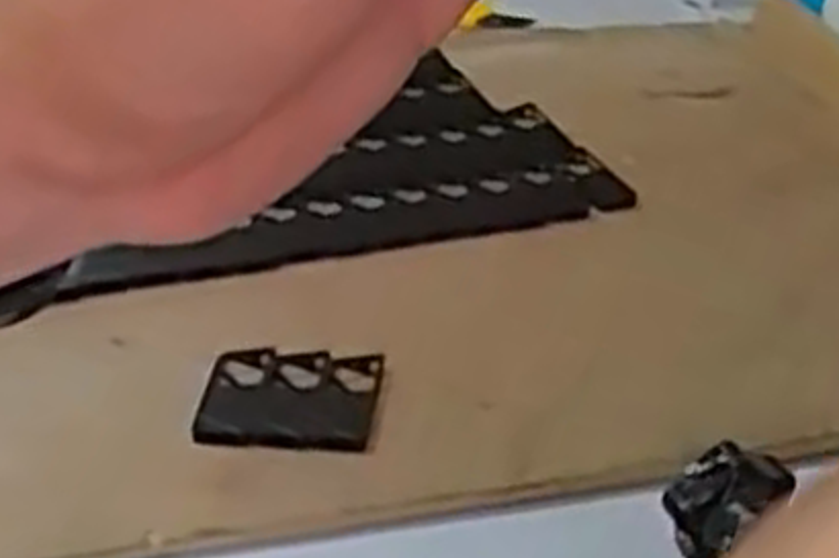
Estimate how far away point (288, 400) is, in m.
0.531
